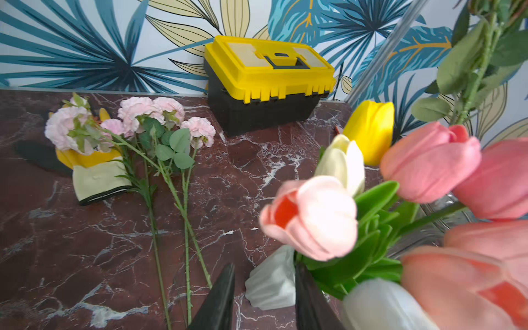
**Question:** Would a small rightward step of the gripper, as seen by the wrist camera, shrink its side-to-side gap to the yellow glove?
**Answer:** no

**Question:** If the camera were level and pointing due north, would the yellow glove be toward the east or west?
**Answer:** west

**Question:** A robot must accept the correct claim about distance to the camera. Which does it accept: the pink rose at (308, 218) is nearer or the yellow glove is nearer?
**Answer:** the pink rose is nearer

